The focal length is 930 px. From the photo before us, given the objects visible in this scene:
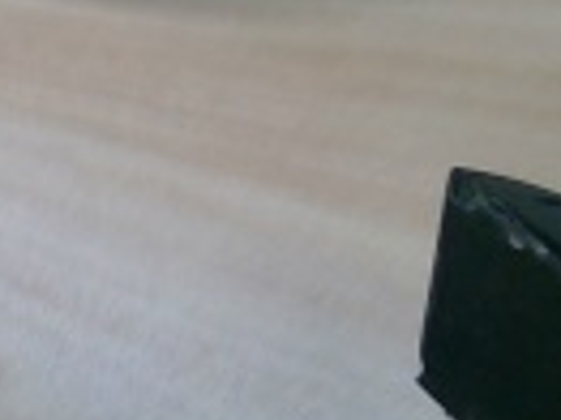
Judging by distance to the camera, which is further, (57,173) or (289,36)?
(289,36)

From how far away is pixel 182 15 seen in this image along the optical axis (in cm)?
18.3

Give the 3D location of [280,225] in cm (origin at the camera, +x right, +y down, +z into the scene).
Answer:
(-0.1, 0.2, 15.6)

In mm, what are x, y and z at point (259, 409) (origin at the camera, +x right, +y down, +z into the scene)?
(-4, 28, 136)

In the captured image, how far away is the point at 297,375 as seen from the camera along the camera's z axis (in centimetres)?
14.0

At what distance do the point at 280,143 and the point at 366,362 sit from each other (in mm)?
43

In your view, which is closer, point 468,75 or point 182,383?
point 182,383

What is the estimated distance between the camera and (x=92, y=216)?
152mm

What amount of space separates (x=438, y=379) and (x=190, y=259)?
0.055m

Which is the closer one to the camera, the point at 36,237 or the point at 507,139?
the point at 36,237

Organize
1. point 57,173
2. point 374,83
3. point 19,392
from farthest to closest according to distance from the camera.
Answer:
1. point 374,83
2. point 57,173
3. point 19,392

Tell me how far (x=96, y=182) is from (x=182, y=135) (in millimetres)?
18

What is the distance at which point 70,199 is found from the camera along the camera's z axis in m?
0.154

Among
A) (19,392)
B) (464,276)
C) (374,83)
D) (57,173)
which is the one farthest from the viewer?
(374,83)

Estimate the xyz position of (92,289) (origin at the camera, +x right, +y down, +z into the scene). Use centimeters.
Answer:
(-2.9, 1.2, 14.4)

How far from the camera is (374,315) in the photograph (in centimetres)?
14.8

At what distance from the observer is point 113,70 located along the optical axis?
0.565 feet

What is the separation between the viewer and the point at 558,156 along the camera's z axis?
17.1cm

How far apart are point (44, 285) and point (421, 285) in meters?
0.058

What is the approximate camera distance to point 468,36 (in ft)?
0.614

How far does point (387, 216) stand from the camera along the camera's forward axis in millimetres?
159

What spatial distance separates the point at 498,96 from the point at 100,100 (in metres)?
0.071

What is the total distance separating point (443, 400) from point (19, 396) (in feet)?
0.199
